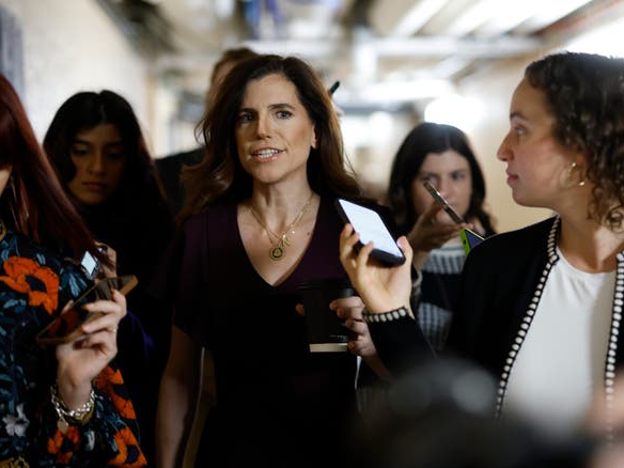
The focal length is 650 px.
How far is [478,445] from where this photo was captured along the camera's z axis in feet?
1.26

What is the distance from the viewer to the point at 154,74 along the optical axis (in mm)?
7348

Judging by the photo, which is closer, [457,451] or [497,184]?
[457,451]

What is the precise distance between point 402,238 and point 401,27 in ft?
19.1

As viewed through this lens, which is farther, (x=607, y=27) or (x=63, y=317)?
(x=607, y=27)

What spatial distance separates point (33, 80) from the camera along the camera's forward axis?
3.01m

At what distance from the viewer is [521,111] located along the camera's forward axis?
1.14 metres

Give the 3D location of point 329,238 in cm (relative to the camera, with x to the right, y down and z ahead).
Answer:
(4, 1, 147)

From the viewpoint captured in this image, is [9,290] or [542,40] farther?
[542,40]

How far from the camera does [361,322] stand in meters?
1.20

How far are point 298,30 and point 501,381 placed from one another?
590cm

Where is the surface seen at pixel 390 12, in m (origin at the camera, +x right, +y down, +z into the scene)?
(0.73, -2.06, 6.07)

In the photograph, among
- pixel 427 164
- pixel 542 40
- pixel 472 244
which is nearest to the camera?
pixel 472 244

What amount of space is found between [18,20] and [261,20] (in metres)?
3.57

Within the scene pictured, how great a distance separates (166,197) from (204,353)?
2.31 ft

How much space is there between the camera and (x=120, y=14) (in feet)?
17.7

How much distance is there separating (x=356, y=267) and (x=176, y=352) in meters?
0.57

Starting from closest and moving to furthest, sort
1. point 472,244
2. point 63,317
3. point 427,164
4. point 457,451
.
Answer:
point 457,451
point 63,317
point 472,244
point 427,164

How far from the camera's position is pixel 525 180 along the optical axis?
113 cm

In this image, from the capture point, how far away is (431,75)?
28.6ft

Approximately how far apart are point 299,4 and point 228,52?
3085mm

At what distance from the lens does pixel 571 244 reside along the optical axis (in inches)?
45.8

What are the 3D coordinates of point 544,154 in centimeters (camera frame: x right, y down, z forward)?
(39, -13, 111)
